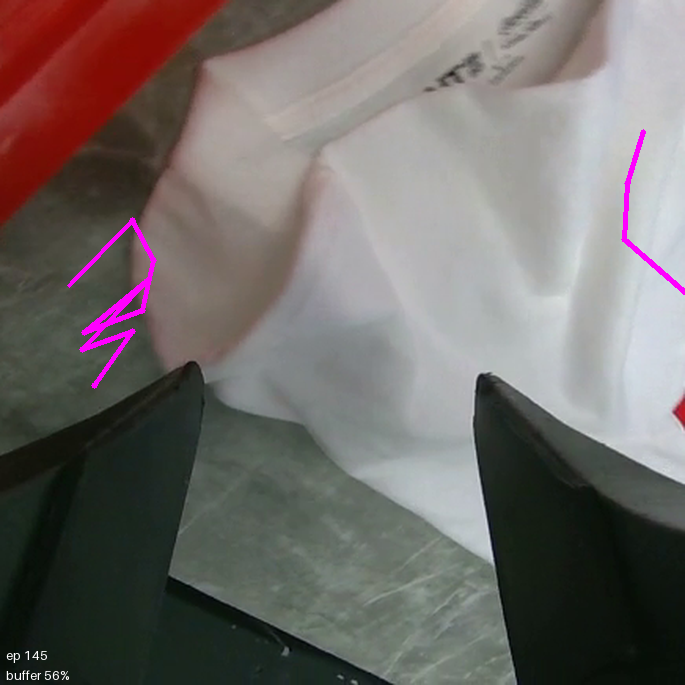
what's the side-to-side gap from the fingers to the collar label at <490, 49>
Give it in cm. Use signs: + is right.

4.8

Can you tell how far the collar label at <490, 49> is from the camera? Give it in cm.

20.8

